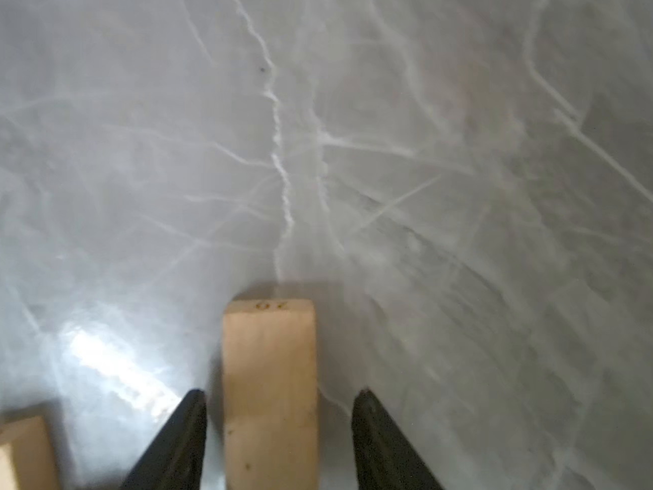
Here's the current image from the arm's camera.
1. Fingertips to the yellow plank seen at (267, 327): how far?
26 mm
